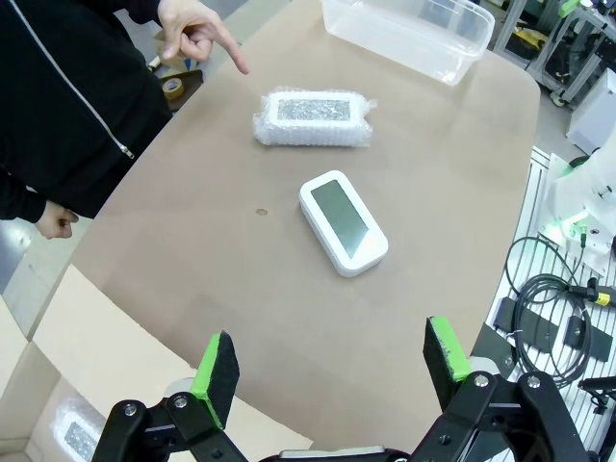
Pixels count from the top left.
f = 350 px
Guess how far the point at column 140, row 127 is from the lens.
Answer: 577 millimeters
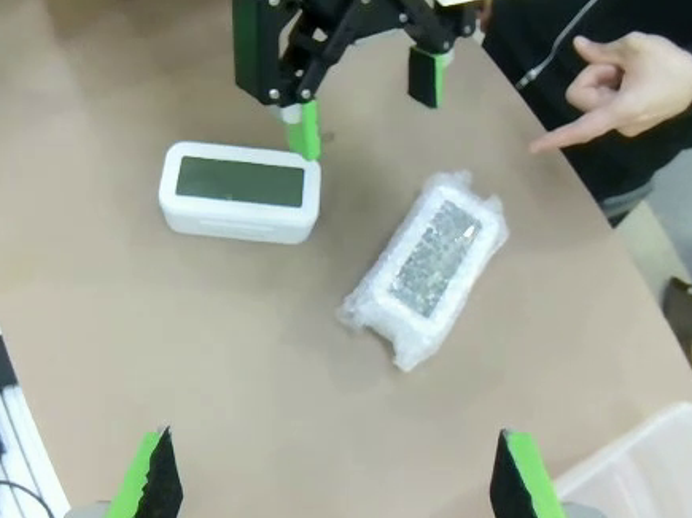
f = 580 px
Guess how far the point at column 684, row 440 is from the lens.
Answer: 440 millimeters
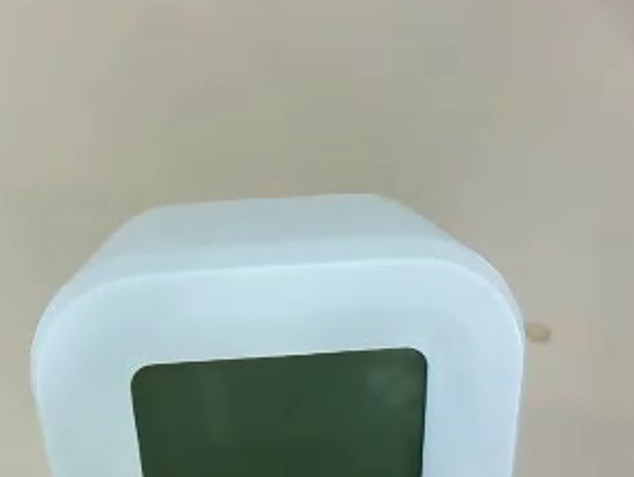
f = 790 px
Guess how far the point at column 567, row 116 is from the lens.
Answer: 382 millimeters
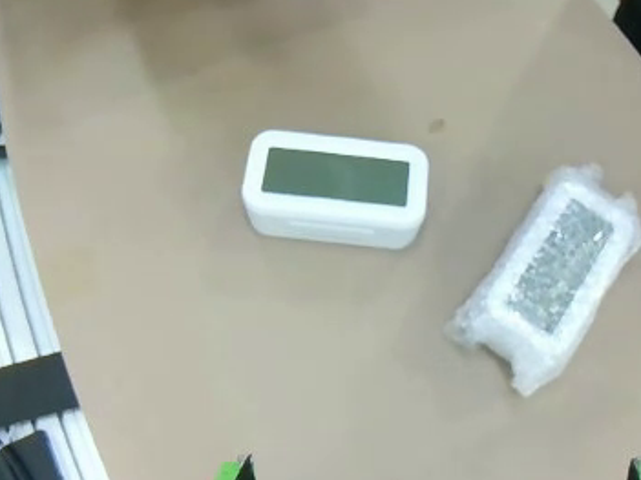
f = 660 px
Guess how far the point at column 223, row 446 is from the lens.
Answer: 457 millimeters
